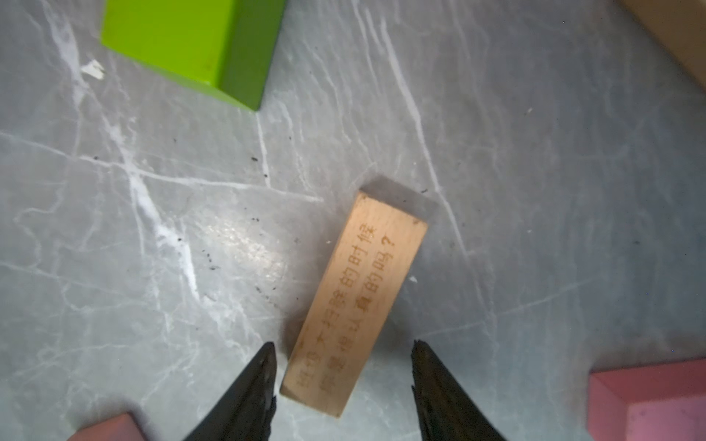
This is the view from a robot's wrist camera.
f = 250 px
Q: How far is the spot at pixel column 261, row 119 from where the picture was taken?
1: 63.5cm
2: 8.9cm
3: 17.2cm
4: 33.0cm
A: 2
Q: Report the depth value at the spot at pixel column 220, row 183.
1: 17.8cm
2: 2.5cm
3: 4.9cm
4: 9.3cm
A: 4
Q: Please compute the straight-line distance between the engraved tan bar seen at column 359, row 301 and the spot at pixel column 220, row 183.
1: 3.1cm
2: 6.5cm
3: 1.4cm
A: 2
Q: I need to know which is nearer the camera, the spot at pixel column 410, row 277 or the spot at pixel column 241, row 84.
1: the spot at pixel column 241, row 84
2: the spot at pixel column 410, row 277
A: 1
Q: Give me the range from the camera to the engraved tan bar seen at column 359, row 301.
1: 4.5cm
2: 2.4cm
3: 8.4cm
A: 3
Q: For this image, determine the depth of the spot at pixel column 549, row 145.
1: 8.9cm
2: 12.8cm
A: 1
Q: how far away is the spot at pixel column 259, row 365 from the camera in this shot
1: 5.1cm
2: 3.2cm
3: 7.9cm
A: 3
